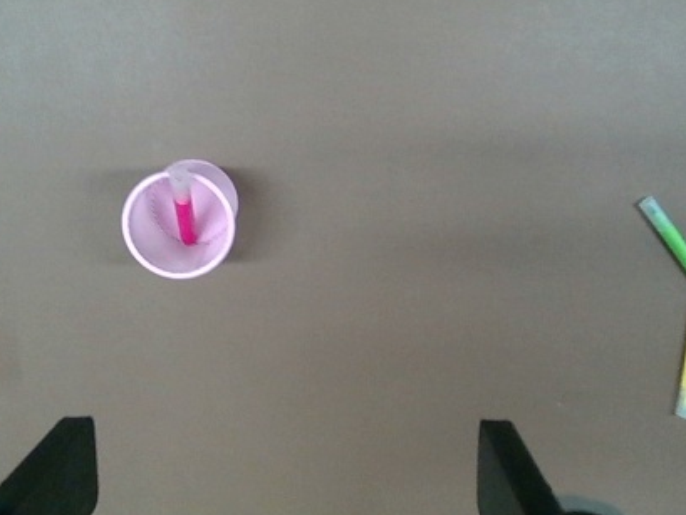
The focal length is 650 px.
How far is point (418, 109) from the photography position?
2.008 ft

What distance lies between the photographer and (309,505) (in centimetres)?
71.3

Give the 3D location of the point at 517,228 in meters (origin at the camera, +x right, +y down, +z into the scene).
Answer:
(0.174, -0.029, 0.652)

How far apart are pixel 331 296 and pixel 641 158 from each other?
338 millimetres

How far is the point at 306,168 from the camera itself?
61.8 cm

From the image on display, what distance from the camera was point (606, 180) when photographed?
2.123 feet

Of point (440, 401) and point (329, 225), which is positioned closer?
point (329, 225)

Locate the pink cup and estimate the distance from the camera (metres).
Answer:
[180,227], 0.590 metres

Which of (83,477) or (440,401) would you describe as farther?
(440,401)

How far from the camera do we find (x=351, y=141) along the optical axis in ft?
2.016

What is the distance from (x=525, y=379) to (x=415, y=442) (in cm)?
13.4

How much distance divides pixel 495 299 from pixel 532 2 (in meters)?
0.291

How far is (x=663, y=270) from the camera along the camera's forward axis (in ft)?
2.225

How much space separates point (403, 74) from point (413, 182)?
103mm

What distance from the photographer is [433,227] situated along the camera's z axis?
644 mm

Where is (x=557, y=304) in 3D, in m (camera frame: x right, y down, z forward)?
(0.221, 0.048, 0.677)

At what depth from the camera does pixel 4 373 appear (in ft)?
2.111

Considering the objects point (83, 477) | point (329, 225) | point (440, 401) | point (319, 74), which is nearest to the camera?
point (83, 477)
